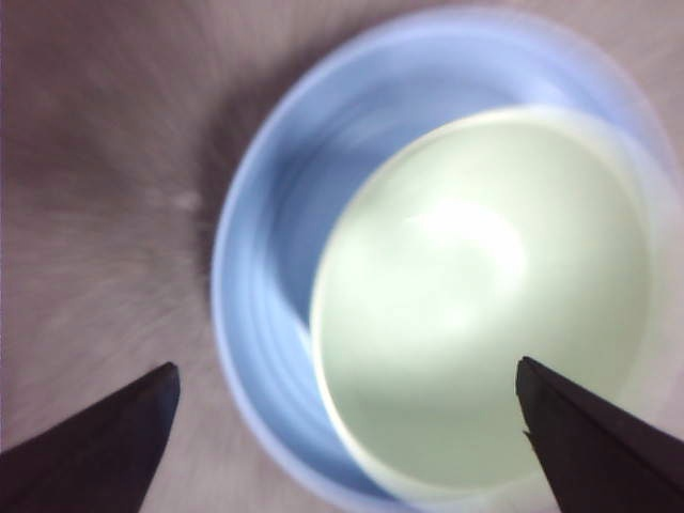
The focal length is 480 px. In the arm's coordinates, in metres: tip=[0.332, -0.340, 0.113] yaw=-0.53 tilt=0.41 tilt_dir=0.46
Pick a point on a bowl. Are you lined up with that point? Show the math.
Bowl: at (481, 300)
Spot straight below the gripper: (325, 342)
Offset right in the image ≈ 0.081 m
Offset up in the image ≈ 0.007 m
Image right, in the arm's axes = (cos(yaw), sin(yaw)) = (cos(-0.53), sin(-0.53)) = (0.863, -0.506)
Image up, in the arm's axes = (-sin(yaw), cos(yaw)) = (0.506, 0.863)
Move = offset right × image right + offset up × image up = 0.081 × (0.863, -0.506) + 0.007 × (0.506, 0.863) = (0.073, -0.035) m
Target = tip + move = (0.332, -0.340) + (0.073, -0.035) = (0.405, -0.375) m
Distance to move = √(0.073² + (-0.035)²) = 0.081 m
Lined up (within 0.02 m)? 0.081 ≥ 0.02, so no
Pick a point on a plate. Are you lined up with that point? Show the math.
Plate: at (258, 278)
Spot straight below the gripper: (325, 342)
Offset right in the image ≈ -0.021 m
Offset up in the image ≈ 0.020 m
Image right, in the arm's axes = (cos(yaw), sin(yaw)) = (cos(-0.53), sin(-0.53)) = (0.863, -0.506)
Image up, in the arm's axes = (-sin(yaw), cos(yaw)) = (0.506, 0.863)
Move = offset right × image right + offset up × image up = -0.021 × (0.863, -0.506) + 0.020 × (0.506, 0.863) = (-0.008, 0.028) m
Target = tip + move = (0.332, -0.340) + (-0.008, 0.028) = (0.324, -0.312) m
Distance to move = √((-0.008)² + 0.028²) = 0.029 m
Lined up (within 0.02 m)? 0.029 ≥ 0.02, so no
